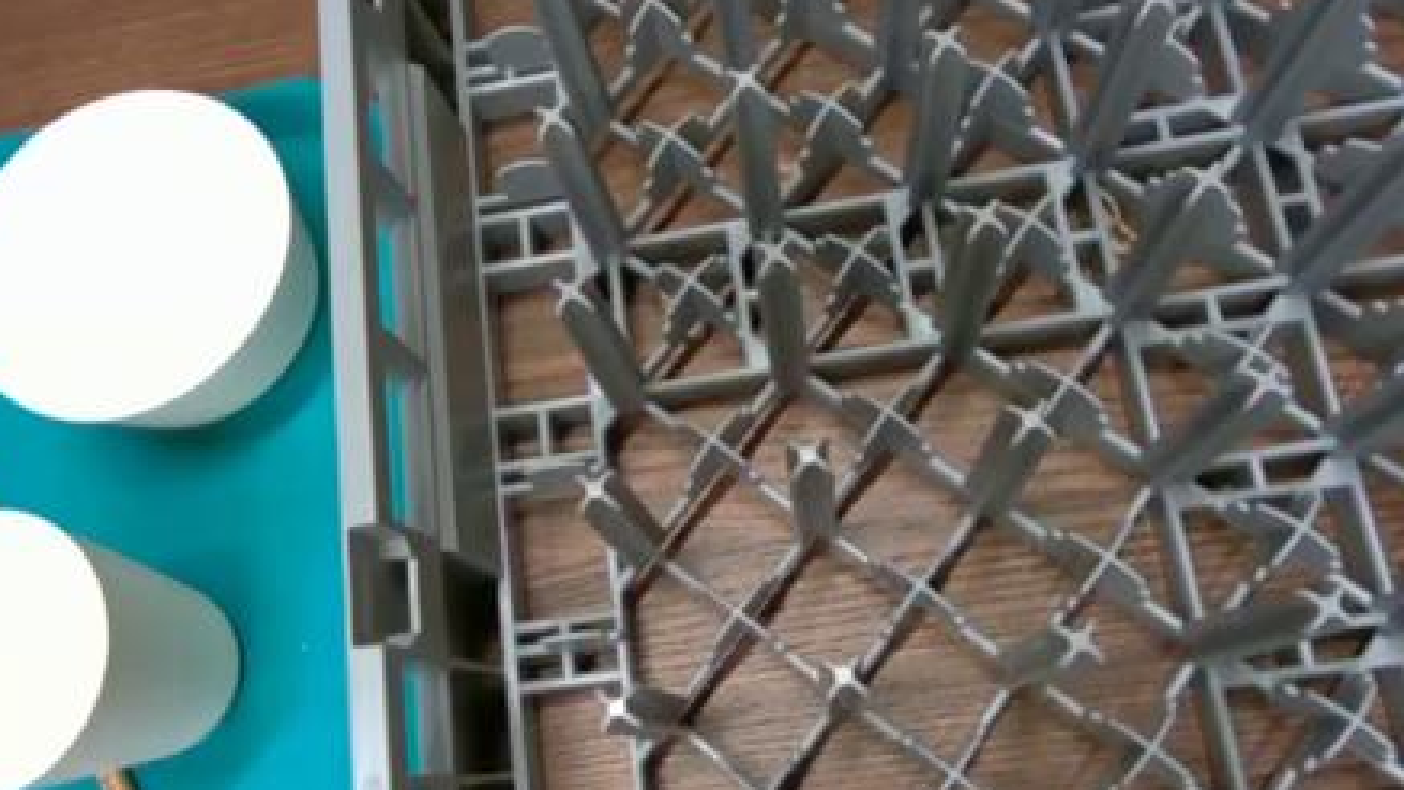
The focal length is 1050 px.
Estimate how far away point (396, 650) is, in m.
0.254
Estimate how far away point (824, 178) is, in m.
0.358
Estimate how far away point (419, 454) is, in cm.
29.5
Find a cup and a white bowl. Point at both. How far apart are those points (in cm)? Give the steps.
Cup: pixel (14, 659), depth ~ 28.0 cm
White bowl: pixel (133, 255), depth ~ 34.8 cm
Gap in the image plane ~ 12.6 cm
Depth gap = 34.8 - 28.0 = 6.8 cm
Total distance = sqrt(gap in the image plane**2 + depth gap**2) = sqrt(12.6**2 + 6.8**2) = 14.3 cm
